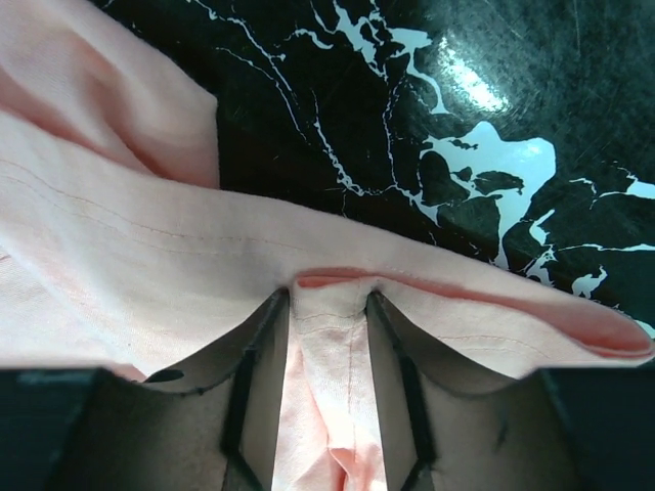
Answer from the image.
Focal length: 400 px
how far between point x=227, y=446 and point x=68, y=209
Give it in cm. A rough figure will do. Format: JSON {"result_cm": 9}
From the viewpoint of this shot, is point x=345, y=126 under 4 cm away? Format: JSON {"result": false}
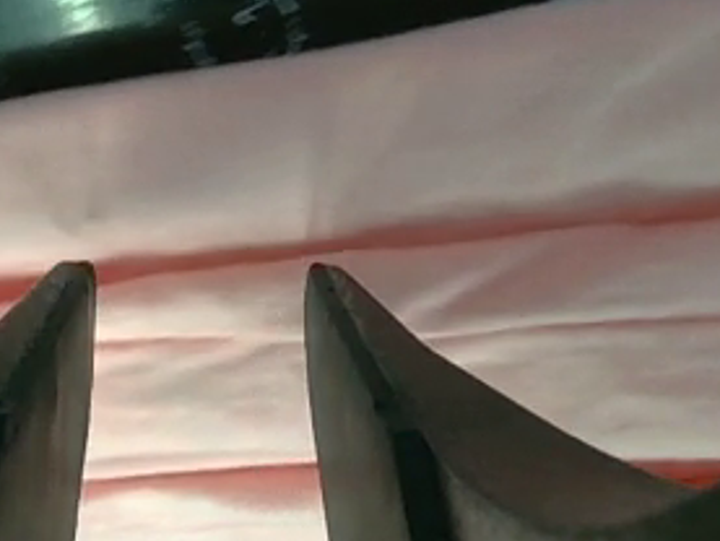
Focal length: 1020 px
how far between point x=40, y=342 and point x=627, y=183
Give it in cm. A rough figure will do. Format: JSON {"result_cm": 8}
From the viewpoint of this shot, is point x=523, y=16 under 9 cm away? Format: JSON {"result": false}
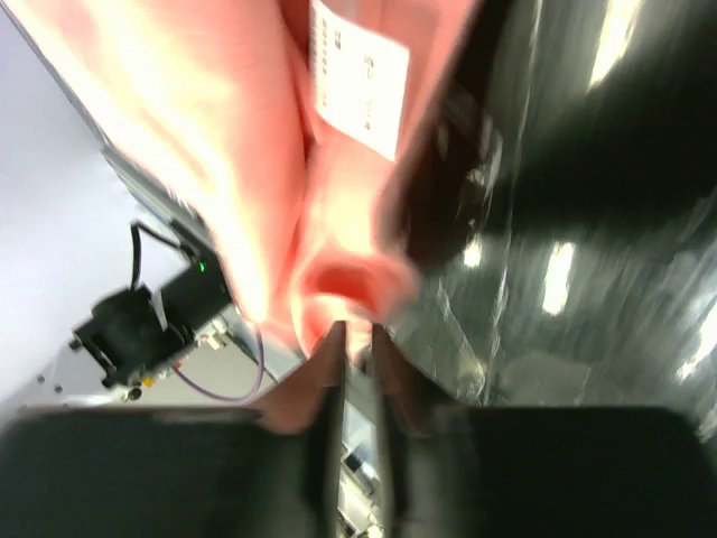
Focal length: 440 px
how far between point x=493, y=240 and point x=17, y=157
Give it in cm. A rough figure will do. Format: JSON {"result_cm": 66}
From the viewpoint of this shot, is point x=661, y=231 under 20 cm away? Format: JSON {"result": true}
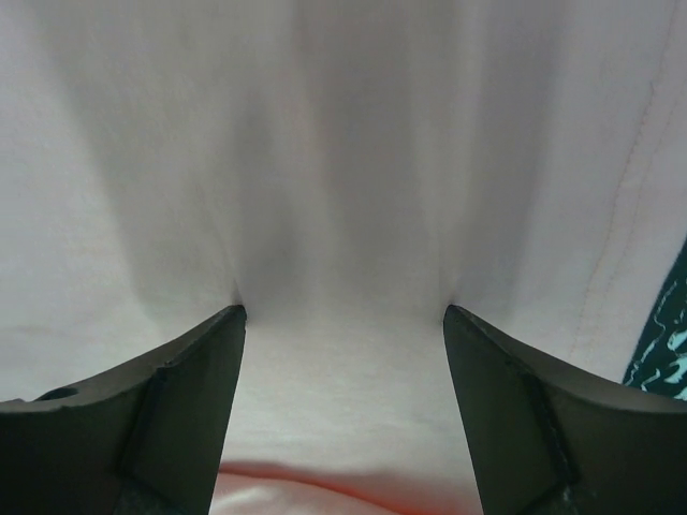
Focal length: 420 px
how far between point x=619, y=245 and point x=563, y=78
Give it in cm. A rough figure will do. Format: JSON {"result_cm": 6}
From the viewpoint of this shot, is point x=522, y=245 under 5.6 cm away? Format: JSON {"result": false}
